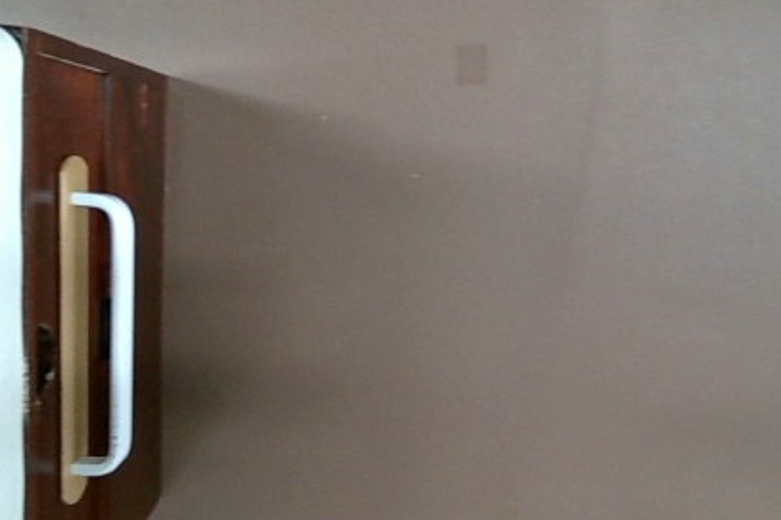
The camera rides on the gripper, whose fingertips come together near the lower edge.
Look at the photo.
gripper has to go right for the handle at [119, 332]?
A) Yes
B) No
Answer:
B) No
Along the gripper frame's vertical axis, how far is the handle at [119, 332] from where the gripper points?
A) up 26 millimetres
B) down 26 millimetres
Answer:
B) down 26 millimetres
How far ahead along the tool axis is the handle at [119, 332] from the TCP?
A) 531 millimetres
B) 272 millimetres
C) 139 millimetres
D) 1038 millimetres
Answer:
B) 272 millimetres
